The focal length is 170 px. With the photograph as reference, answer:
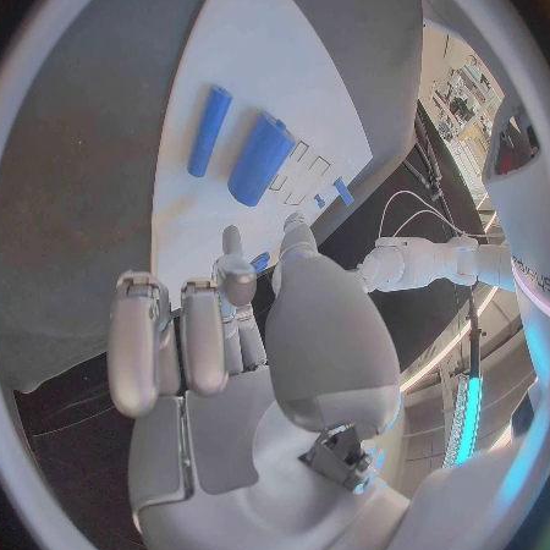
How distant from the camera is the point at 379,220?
669mm

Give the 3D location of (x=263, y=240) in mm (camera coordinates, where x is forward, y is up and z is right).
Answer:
(307, 52, -22)

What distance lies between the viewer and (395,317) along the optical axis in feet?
2.90

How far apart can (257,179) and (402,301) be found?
3.629ft

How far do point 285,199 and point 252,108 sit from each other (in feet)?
0.35

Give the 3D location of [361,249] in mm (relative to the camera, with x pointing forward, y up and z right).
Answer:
(748, 98, 424)

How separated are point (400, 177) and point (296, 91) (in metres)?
0.75

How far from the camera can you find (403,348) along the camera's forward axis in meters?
0.89

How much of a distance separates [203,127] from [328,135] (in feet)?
0.48

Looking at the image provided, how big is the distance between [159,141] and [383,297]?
3.719 feet

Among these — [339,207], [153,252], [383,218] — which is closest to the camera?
[153,252]

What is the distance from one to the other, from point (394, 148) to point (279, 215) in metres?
0.38

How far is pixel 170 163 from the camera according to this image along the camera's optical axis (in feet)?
0.30

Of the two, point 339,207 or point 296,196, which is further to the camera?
point 339,207

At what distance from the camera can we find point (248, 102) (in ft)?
0.29

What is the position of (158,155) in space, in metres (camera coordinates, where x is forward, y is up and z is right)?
(0.082, 0.064, -0.078)

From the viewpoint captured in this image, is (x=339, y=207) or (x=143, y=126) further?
(x=339, y=207)

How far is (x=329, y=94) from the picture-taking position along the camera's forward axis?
0.373 feet

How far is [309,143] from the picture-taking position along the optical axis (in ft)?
0.52

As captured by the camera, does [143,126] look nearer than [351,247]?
Yes

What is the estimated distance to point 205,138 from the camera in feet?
0.28

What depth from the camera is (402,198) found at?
23.08 inches

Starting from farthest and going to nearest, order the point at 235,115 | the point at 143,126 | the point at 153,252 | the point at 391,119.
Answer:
the point at 391,119, the point at 153,252, the point at 235,115, the point at 143,126
